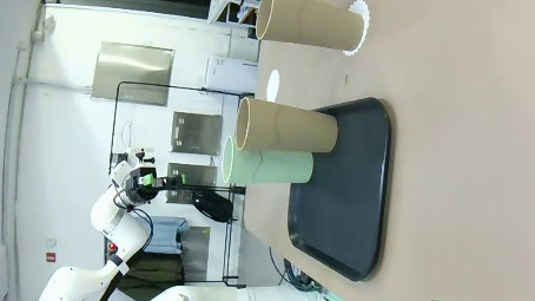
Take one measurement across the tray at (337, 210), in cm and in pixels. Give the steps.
True span ≈ 26.5 cm
Edge pixels: (331, 268), (346, 103)
Span in pixels = √((346 − 331)² + (268 − 103)²) = 166 px
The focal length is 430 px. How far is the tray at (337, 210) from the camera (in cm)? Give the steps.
Depth = focal length × true span ÷ span in pixels = 430 × 26.5 ÷ 166 = 68.6 cm
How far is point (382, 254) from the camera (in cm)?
56.9
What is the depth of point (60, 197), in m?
3.875
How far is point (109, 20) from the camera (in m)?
3.932
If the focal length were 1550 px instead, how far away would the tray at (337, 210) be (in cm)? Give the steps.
Depth = focal length × true span ÷ span in pixels = 1550 × 26.5 ÷ 166 = 247.4 cm
